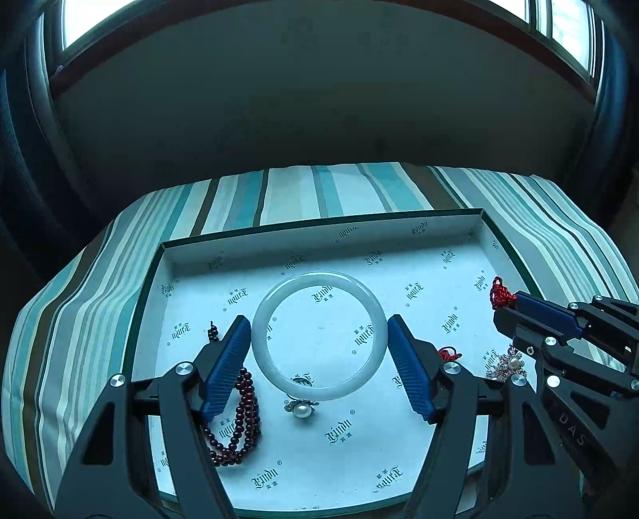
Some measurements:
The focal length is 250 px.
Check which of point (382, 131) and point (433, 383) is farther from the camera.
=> Probably point (382, 131).
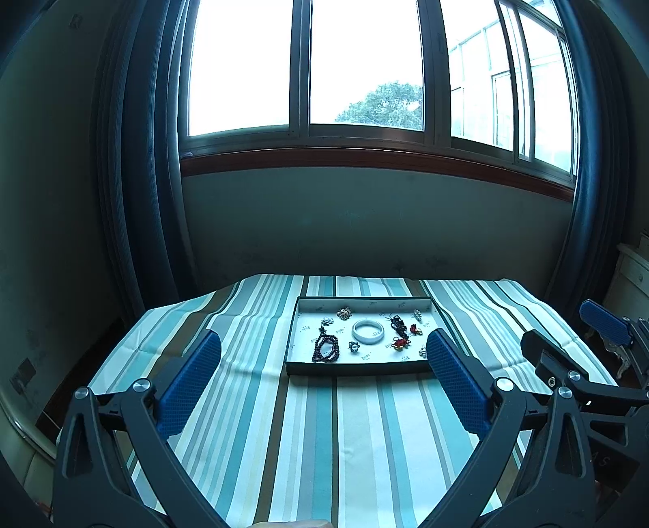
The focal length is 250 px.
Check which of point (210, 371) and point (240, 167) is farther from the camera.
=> Probably point (240, 167).
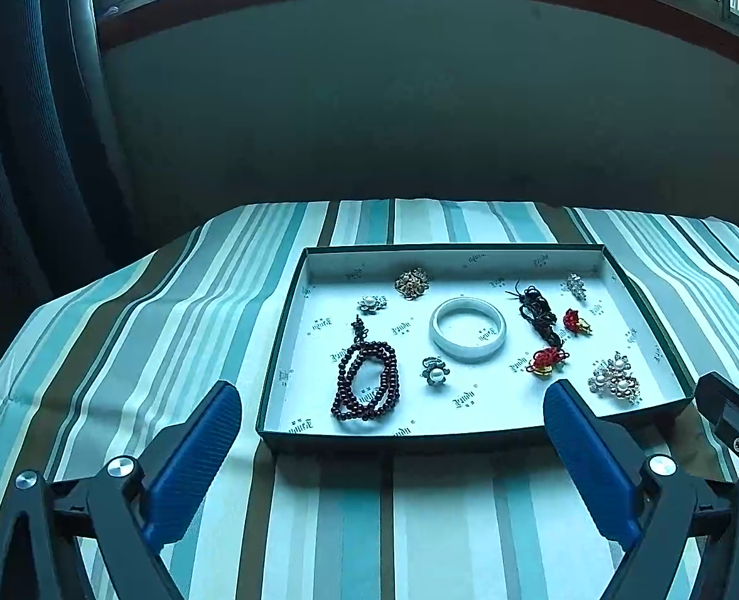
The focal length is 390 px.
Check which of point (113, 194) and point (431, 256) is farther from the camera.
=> Probably point (113, 194).
